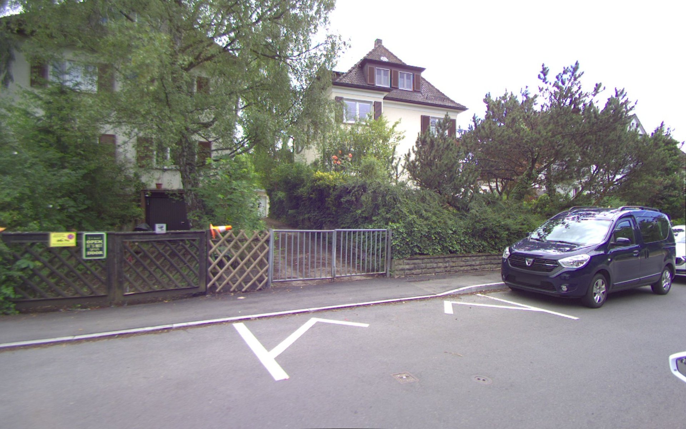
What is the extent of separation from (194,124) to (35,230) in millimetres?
5204

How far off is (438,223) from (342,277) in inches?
113

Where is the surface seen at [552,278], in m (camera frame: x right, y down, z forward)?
(3.67, 1.04, 6.23)

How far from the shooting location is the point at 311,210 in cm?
1454

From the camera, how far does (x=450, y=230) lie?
9.35m

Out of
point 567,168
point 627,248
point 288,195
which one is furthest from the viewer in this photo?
point 288,195

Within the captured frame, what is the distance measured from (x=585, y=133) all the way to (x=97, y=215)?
14.9 m

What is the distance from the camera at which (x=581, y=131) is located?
35.8 feet

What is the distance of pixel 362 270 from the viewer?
872 centimetres

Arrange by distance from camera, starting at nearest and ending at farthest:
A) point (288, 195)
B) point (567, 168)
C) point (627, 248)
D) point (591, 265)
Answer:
point (591, 265)
point (627, 248)
point (567, 168)
point (288, 195)

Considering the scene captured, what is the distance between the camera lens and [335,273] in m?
7.59

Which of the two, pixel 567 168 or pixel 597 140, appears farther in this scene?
pixel 597 140

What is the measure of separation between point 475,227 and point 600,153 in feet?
24.0

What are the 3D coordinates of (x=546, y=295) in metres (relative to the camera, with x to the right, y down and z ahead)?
(3.91, 1.47, 6.85)

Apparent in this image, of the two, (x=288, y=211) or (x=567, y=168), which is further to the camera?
(x=288, y=211)

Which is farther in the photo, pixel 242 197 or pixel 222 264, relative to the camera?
pixel 242 197

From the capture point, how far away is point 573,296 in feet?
22.3

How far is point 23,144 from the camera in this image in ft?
19.2

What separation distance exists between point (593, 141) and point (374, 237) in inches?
333

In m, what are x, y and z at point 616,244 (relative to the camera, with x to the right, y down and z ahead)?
(5.11, 0.50, 6.64)

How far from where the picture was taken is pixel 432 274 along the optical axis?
8.58 metres

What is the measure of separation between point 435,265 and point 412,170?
2741mm

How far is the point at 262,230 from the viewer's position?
676 centimetres
